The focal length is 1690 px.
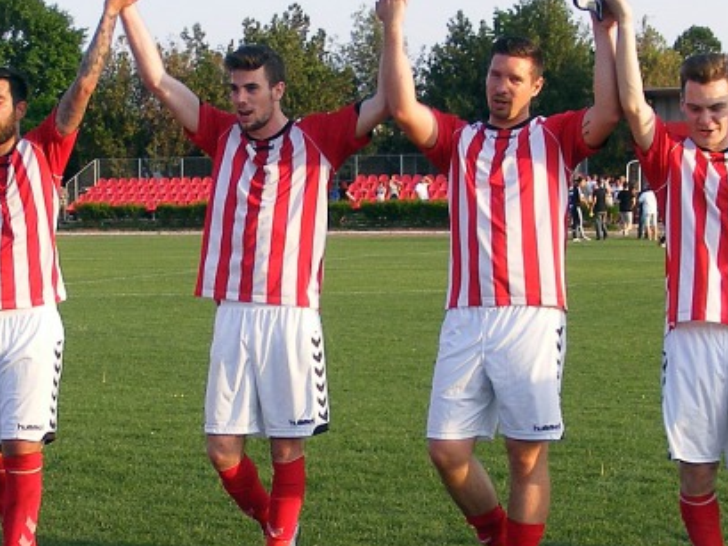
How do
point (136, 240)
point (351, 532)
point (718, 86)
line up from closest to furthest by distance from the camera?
1. point (718, 86)
2. point (351, 532)
3. point (136, 240)

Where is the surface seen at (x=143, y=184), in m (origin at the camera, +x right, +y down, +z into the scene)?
(-7.78, -3.14, 59.09)

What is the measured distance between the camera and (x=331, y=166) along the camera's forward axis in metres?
6.53

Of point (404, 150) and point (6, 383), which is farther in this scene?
point (404, 150)

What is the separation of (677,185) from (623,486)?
274cm

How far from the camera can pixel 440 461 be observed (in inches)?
248

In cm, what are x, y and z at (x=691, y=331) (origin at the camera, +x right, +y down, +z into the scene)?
(115, 21, 608)

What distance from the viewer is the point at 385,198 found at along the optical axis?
172 feet

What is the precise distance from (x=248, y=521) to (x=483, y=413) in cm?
183

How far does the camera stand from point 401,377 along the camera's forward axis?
1287cm

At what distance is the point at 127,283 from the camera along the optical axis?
24.9 metres

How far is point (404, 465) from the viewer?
9.05 m

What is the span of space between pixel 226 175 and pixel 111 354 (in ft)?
27.4

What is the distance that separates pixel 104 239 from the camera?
45.8 m

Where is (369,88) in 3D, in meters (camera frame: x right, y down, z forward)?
(0.19, -7.51, 68.78)

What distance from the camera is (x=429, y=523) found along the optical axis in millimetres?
7618

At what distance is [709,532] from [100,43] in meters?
2.93

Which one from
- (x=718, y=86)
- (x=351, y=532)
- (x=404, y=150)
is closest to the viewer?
(x=718, y=86)

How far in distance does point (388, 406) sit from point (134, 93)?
182ft

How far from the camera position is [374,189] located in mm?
55884

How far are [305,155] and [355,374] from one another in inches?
267

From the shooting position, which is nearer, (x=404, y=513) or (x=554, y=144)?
(x=554, y=144)
